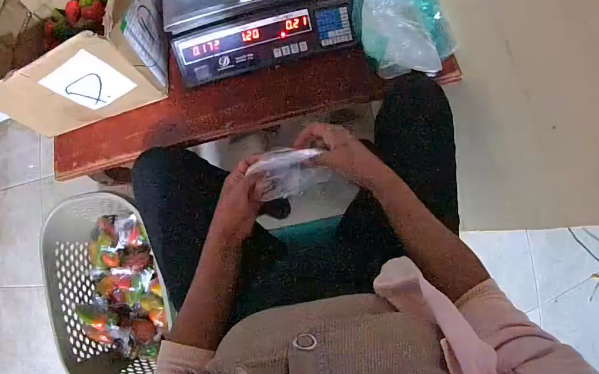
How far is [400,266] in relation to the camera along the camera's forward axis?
416 mm

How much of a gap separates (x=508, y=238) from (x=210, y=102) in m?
0.915

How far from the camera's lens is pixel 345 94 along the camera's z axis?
63.5 cm

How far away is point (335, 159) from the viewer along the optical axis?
1.714 feet

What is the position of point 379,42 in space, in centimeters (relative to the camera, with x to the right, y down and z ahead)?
(14.6, -25.3, 59.4)

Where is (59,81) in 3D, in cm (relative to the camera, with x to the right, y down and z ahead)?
(-37.3, -15.5, 45.3)

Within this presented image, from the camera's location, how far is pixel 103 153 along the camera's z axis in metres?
0.662

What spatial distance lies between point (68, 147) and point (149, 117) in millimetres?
206

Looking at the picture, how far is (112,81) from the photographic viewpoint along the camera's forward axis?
52.7 centimetres

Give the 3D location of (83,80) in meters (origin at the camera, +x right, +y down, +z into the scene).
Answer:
(-0.350, -0.165, 0.492)

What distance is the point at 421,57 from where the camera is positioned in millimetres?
606

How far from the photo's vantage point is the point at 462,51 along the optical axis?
64.6 cm

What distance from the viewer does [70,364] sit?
64.8 cm

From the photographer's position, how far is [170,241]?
0.568 metres
